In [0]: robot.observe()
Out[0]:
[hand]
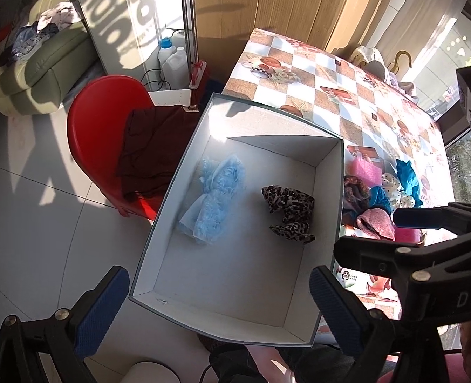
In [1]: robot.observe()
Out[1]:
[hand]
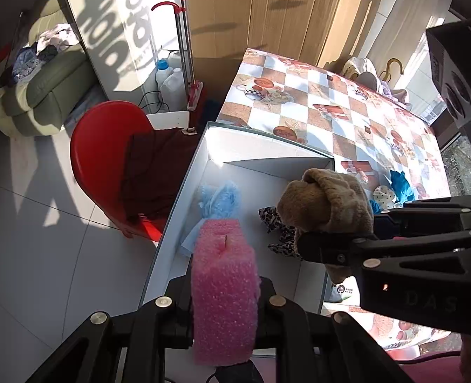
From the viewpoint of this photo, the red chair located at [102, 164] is 0.513 metres away.
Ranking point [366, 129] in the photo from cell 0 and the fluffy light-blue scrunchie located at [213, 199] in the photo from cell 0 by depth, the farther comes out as point [366, 129] in the photo from cell 0.
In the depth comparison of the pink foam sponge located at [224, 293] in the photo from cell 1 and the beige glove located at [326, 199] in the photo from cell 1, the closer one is the pink foam sponge.
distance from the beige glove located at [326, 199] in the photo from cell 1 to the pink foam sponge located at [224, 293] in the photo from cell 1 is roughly 0.077 metres
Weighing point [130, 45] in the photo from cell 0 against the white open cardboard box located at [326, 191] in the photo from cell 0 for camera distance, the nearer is the white open cardboard box located at [326, 191] in the photo from cell 0.
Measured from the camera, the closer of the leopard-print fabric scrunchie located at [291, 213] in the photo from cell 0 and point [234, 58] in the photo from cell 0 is the leopard-print fabric scrunchie located at [291, 213] in the photo from cell 0.
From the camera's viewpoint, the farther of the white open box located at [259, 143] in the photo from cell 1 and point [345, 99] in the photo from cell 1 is point [345, 99] in the photo from cell 1.
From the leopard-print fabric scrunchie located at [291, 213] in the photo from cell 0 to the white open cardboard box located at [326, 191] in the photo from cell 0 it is 0.067 metres.
